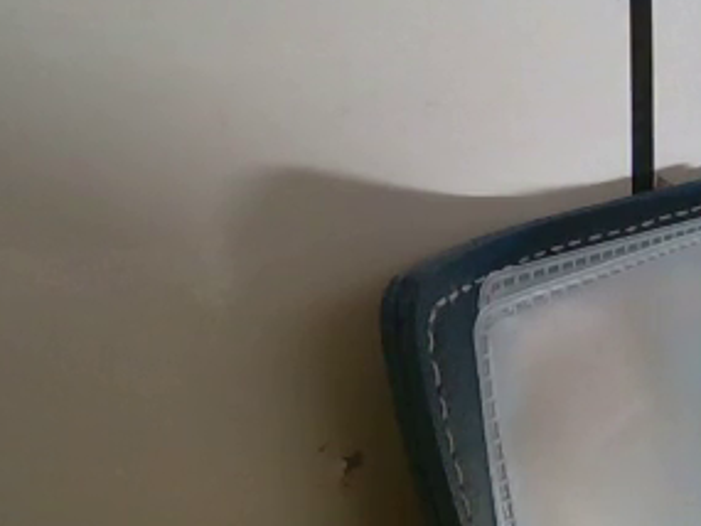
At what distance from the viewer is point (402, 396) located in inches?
3.48

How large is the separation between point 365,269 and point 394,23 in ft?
0.08

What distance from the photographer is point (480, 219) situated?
10.0cm

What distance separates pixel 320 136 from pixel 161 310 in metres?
0.02

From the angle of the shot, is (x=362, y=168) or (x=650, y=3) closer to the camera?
(x=362, y=168)

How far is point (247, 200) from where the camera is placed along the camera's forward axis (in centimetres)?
8.6

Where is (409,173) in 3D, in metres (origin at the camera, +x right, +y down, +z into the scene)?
(0.006, -0.009, 0.095)

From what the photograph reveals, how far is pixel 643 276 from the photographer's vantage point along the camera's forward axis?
10.3cm

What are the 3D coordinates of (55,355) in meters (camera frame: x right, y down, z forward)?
(-0.023, 0.007, 0.078)

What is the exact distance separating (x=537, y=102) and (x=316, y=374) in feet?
0.13

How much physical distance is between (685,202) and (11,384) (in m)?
0.07

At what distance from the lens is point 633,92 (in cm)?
11.1

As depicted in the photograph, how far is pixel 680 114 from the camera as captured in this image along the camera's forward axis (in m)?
0.12

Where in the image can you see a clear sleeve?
[660, 428]

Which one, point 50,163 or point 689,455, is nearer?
point 50,163

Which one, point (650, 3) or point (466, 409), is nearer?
point (466, 409)

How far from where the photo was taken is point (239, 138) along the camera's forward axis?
85 mm

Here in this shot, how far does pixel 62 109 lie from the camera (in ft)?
0.26
